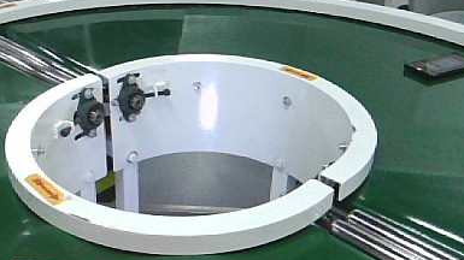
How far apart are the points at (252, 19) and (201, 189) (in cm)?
80.3
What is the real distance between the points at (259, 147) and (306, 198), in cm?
49.6
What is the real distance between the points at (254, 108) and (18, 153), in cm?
55.7
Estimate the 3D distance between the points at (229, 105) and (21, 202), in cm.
57.7
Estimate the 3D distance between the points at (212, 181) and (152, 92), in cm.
116.5
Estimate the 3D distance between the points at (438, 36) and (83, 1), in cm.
95.8
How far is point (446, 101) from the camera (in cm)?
118.2
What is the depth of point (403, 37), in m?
1.573
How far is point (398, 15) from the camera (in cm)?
158.2
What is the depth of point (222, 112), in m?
1.324
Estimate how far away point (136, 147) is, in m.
1.320
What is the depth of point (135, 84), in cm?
124.2
